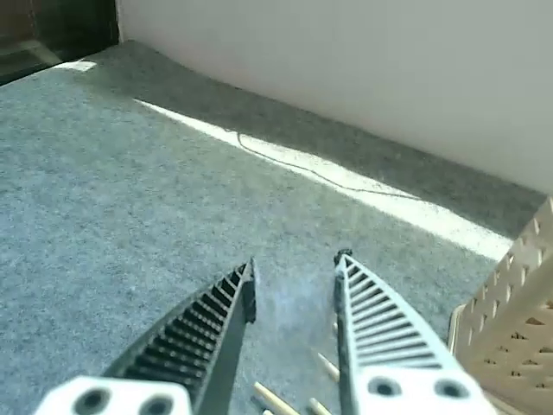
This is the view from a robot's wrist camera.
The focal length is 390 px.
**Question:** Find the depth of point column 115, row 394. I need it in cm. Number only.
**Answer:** 7.3

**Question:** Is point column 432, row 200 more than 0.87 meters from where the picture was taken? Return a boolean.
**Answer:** False

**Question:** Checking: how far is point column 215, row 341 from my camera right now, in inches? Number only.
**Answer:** 3.8

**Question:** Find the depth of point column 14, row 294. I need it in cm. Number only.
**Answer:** 27.1

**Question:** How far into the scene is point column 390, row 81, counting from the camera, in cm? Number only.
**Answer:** 46.8

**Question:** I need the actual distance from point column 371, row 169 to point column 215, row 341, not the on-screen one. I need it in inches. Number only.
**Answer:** 14.9

